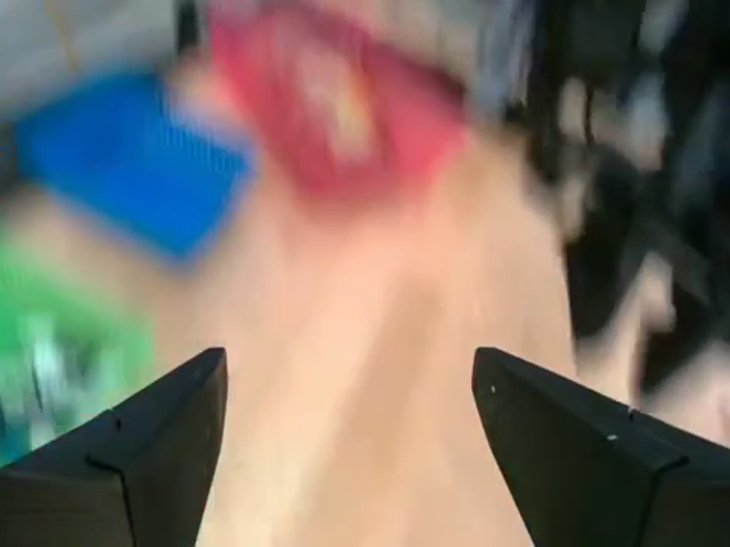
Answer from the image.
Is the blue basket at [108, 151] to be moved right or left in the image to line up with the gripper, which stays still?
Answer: Right.
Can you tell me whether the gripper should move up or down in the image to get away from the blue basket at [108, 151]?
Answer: Down.
